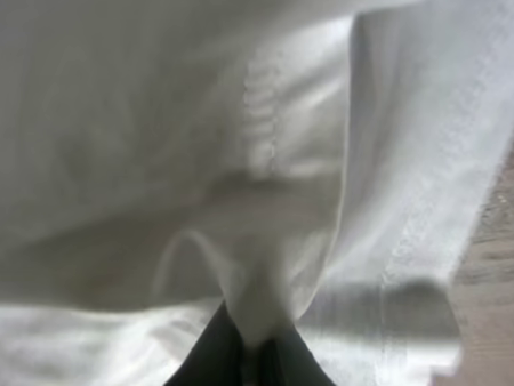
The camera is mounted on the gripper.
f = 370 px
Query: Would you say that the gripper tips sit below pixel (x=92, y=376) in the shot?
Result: No.
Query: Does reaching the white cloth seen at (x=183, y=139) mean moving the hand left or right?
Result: Left.
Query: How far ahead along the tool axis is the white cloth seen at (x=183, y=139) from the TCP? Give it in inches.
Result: 0.3 in.
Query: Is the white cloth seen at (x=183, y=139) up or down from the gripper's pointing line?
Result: Up.
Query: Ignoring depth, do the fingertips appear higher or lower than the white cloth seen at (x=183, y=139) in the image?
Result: Lower.
